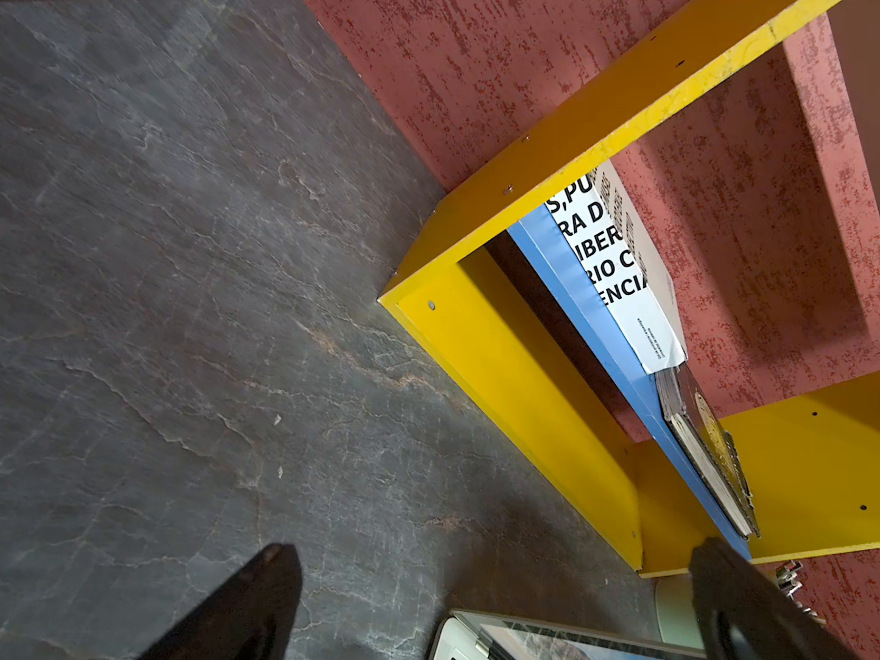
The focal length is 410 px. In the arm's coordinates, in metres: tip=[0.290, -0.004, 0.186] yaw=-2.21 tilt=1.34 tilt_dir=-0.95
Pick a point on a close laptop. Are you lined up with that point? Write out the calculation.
Close laptop: pixel (496, 656)
Going straight down, the gripper lands at: (170, 628)
Offset right in the image ~ 0.215 m
Offset up in the image ~ 0.003 m
Image right, in the arm's axes = (cos(yaw), sin(yaw)) = (cos(-2.21), sin(-2.21)) = (-0.597, -0.803)
Image up, in the arm's axes = (-sin(yaw), cos(yaw)) = (0.803, -0.597)
Move = offset right * image right + offset up * image up = 0.215 * (-0.597, -0.803) + 0.003 * (0.803, -0.597) = (-0.126, -0.174) m
New position = tip + move = (0.290, -0.004) + (-0.126, -0.174) = (0.164, -0.178) m
Distance to move = sqrt((-0.126)**2 + (-0.174)**2) = 0.215 m
Lined up (within 0.02 m)? 0.215 >= 0.02, so no
